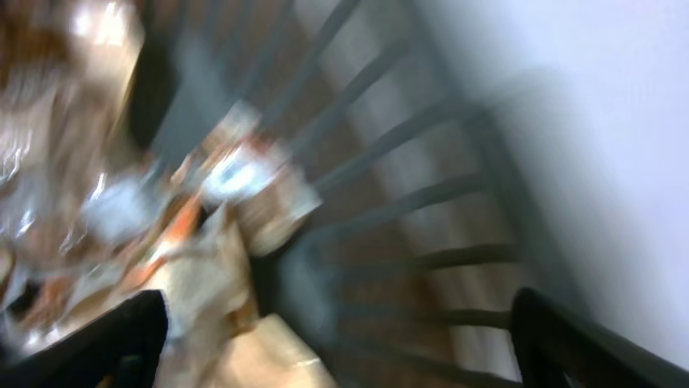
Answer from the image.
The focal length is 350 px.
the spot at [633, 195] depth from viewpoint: 9 inches
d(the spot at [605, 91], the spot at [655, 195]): 3 inches
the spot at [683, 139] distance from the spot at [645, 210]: 2 inches
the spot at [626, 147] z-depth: 9 inches
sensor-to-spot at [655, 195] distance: 9 inches
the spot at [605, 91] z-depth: 9 inches
